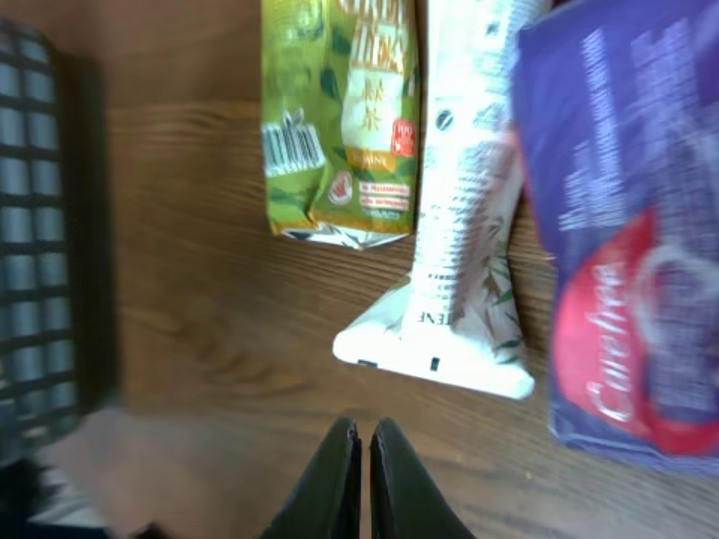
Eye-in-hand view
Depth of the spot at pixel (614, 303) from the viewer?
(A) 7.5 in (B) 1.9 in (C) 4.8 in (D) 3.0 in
(C) 4.8 in
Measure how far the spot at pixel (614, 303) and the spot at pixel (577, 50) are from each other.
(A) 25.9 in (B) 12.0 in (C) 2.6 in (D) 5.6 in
(C) 2.6 in
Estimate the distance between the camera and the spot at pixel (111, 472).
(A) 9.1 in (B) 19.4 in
(B) 19.4 in
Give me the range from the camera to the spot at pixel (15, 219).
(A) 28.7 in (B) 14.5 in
(B) 14.5 in
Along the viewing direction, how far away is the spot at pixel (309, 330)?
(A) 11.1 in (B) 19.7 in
(A) 11.1 in
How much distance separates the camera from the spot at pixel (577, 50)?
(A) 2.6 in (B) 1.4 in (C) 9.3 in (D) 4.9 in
(D) 4.9 in
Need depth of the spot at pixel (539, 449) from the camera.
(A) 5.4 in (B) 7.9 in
(B) 7.9 in
